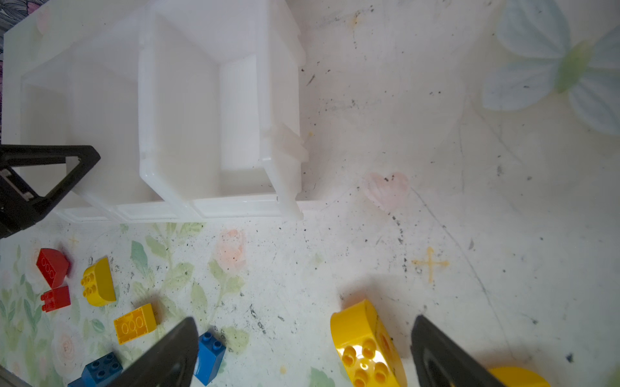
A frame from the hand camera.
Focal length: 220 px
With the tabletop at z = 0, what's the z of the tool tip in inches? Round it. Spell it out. Four inches
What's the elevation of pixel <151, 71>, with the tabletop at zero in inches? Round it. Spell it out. Three inches
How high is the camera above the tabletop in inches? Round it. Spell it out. Eight inches
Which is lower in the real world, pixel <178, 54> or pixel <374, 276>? Pixel <374, 276>
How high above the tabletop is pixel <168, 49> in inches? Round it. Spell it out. Three inches
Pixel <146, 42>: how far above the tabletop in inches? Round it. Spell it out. Three inches
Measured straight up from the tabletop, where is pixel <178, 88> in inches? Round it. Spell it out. Two inches
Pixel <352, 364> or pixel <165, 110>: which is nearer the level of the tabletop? Pixel <352, 364>
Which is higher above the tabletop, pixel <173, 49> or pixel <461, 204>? Pixel <173, 49>
